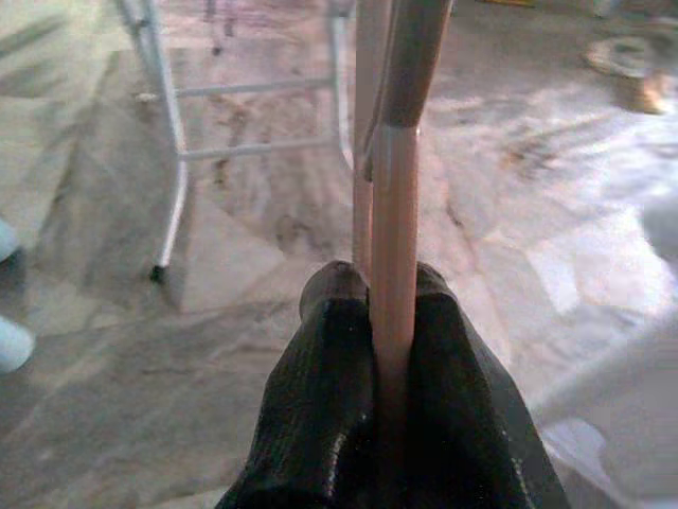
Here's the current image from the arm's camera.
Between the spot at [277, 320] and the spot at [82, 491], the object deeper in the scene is the spot at [277, 320].
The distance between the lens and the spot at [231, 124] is 43.2 inches.
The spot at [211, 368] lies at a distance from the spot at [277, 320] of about 5.7 inches.
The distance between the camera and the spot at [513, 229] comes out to 38.7 inches.
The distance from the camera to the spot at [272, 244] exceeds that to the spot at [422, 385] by 33.1 inches.
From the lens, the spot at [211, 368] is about 30.1 inches away.
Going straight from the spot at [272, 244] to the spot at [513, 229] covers 21.6 inches.
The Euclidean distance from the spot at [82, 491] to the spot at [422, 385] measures 30.0 inches.
